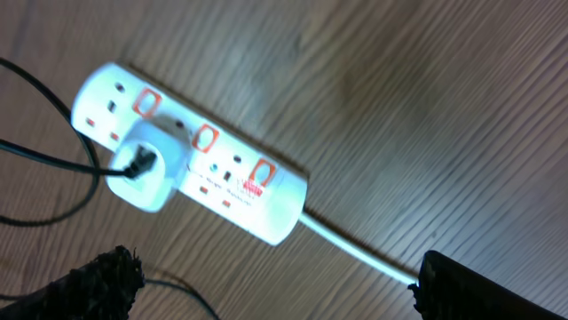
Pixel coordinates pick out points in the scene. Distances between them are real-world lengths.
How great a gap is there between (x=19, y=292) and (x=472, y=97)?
0.506m

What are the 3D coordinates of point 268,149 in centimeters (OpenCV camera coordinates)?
(-1.2, -0.8, 25.9)

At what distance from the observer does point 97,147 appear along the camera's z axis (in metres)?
0.269

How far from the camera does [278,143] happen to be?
25.7 cm

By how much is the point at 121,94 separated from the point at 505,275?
1.269 feet

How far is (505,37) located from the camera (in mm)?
223

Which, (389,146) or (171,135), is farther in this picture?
(389,146)

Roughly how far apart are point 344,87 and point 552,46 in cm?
16.1

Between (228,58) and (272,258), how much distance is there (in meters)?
0.194

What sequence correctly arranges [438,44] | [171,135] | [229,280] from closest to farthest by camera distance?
[171,135] < [438,44] < [229,280]

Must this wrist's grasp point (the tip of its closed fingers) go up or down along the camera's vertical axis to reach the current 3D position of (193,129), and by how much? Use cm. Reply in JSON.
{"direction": "up", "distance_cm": 5.9}

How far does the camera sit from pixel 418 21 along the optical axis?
22.4cm

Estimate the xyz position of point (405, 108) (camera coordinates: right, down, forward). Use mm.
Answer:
(104, -42, 242)

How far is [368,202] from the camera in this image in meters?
0.267

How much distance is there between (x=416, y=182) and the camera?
0.259m

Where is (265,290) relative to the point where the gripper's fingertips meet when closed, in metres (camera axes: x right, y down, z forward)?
(-0.016, 0.103, 0.207)

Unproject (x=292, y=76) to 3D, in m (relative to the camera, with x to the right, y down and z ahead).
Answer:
(0.009, -0.069, 0.241)

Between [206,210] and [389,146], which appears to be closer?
[389,146]

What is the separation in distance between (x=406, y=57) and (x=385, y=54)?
0.057ft

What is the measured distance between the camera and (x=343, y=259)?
0.936 feet

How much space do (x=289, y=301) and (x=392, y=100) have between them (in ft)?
0.741

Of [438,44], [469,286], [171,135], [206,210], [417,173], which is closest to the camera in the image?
[469,286]

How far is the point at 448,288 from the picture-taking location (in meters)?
0.079

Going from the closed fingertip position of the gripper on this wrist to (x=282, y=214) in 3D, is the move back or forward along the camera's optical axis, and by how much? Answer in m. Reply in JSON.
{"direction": "forward", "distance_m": 0.152}

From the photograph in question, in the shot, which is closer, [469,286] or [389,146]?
[469,286]

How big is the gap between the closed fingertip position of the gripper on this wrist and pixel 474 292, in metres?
0.054

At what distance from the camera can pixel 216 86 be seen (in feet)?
0.809
